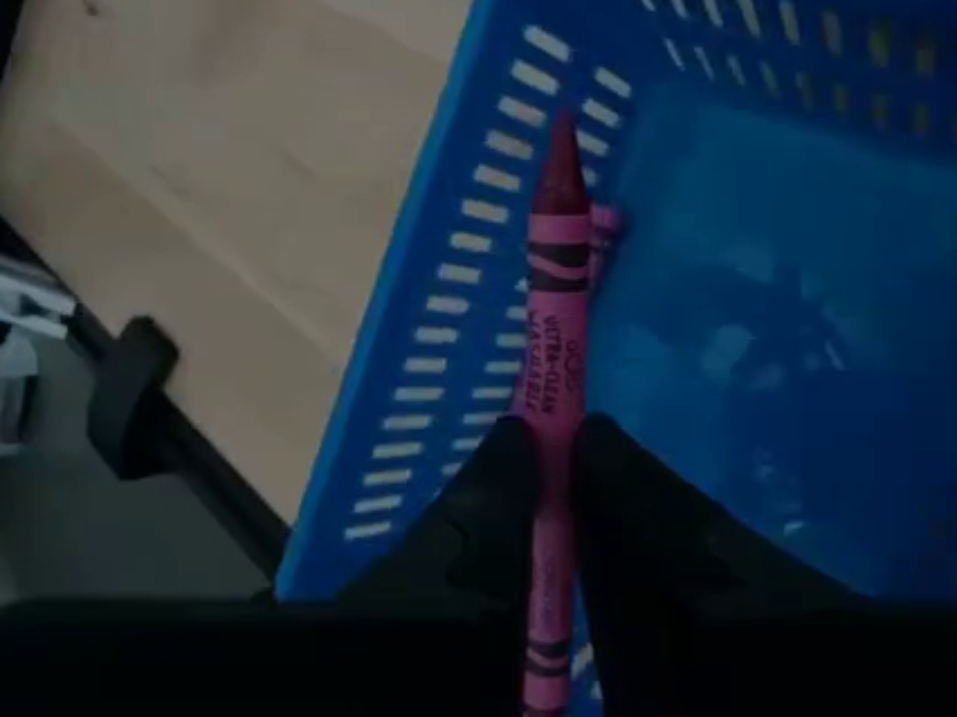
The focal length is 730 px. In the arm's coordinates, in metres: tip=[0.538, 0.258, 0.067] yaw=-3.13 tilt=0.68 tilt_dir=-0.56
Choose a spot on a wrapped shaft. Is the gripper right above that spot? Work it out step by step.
Wrapped shaft: pixel (544, 423)
Where the gripper would land: (702, 394)
Gap right in the picture ~ 0.005 m (measured parallel to the ground, though from here the point appears left of the landing spot)
Gap up in the picture ~ 0.004 m
Picture right, in the arm's axes = (cos(yaw), sin(yaw)) = (cos(-3.13), sin(-3.13)) = (-1.000, -0.012)
Picture up, in the arm's axes = (-sin(yaw), cos(yaw)) = (0.012, -1.000)
Move = gap right * picture right + gap up * picture up = 0.005 * (-1.000, -0.012) + 0.004 * (0.012, -1.000) = (-0.005, -0.004) m
Goal = tip + move = (0.538, 0.258) + (-0.005, -0.004) = (0.533, 0.254) m
Length of the move = sqrt((-0.005)**2 + (-0.004)**2) = 0.006 m
Lined up (within 0.02 m)? 0.006 < 0.02, so yes
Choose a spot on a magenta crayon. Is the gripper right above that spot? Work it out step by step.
Magenta crayon: pixel (560, 293)
Where the gripper would land: (702, 394)
Gap right in the picture ~ 0.008 m (measured parallel to the ground, though from here the point appears left of the landing spot)
Gap up in the picture ~ 0.021 m
Picture right, in the arm's axes = (cos(yaw), sin(yaw)) = (cos(-3.13), sin(-3.13)) = (-1.000, -0.012)
Picture up, in the arm's axes = (-sin(yaw), cos(yaw)) = (0.012, -1.000)
Move = gap right * picture right + gap up * picture up = 0.008 * (-1.000, -0.012) + 0.021 * (0.012, -1.000) = (-0.008, -0.021) m
Goal = tip + move = (0.538, 0.258) + (-0.008, -0.021) = (0.530, 0.237) m
Length of the move = sqrt((-0.008)**2 + (-0.021)**2) = 0.022 m
Lined up (within 0.02 m)? 0.022 >= 0.02, so no
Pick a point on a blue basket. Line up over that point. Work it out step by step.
Blue basket: pixel (839, 293)
Where the gripper would land: (702, 394)
Gap right in the picture ~ 0.028 m
Gap up in the picture ~ 0.023 m
Picture right, in the arm's axes = (cos(yaw), sin(yaw)) = (cos(-3.13), sin(-3.13)) = (-1.000, -0.012)
Picture up, in the arm's axes = (-sin(yaw), cos(yaw)) = (0.012, -1.000)
Move = gap right * picture right + gap up * picture up = 0.028 * (-1.000, -0.012) + 0.023 * (0.012, -1.000) = (-0.028, -0.023) m
Goal = tip + move = (0.538, 0.258) + (-0.028, -0.023) = (0.510, 0.235) m
Length of the move = sqrt((-0.028)**2 + (-0.023)**2) = 0.036 m
Lined up before moving (within 0.02 m)? 0.036 >= 0.02, so no
